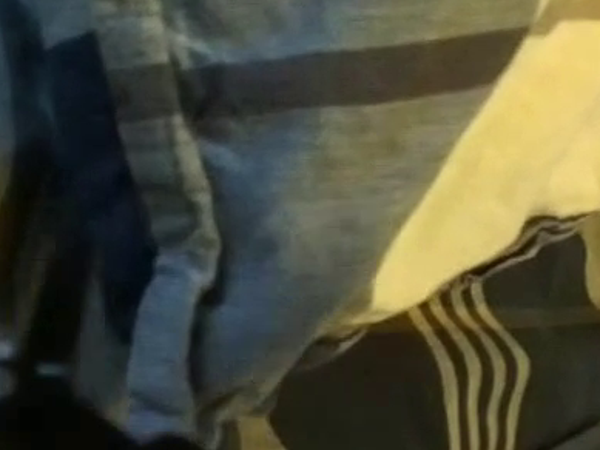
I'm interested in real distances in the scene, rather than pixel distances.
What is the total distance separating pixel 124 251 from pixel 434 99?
0.212ft

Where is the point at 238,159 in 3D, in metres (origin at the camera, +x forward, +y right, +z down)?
(0.199, -0.011, -0.012)

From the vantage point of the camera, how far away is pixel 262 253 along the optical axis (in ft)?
0.660

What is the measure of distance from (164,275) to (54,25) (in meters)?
0.056

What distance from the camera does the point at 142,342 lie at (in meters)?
0.205

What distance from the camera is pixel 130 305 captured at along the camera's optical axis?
0.718ft

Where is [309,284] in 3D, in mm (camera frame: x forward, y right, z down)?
(202, 1, 10)

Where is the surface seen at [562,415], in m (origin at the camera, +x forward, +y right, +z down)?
(0.374, 0.082, 0.060)

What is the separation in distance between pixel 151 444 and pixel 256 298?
103 millimetres

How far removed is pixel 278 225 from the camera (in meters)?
0.200

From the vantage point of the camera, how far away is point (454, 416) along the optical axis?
1.090 ft

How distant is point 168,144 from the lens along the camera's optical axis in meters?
0.198

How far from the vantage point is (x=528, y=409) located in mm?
360

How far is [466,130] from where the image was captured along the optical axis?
0.695ft

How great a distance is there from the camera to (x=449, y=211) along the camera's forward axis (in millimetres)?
233

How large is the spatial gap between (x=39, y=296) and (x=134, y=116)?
2.14 inches

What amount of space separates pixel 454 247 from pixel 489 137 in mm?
27
